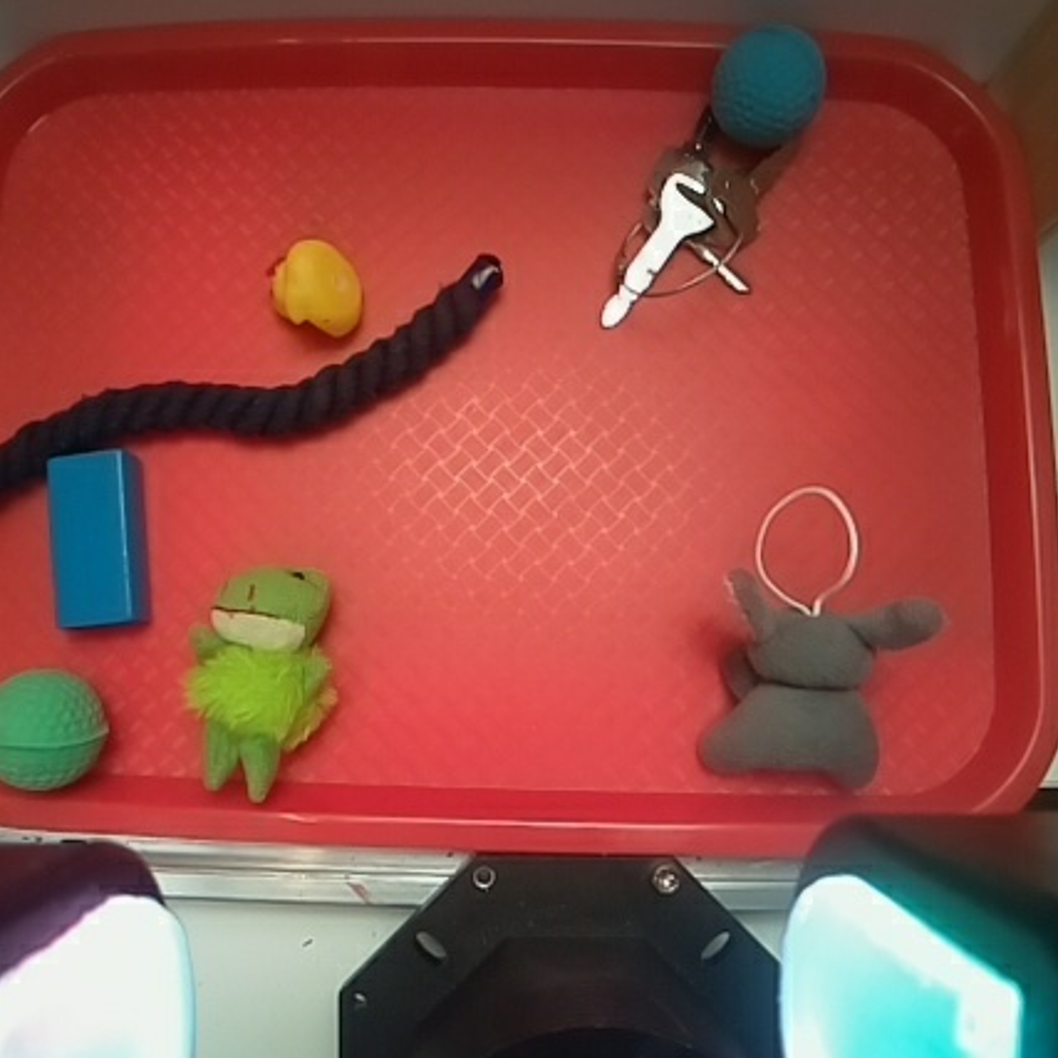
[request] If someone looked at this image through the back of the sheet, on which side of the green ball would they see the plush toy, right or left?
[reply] Left.
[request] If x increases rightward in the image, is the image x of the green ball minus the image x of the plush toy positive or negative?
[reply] Negative.
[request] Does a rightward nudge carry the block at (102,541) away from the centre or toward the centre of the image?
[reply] Toward the centre.
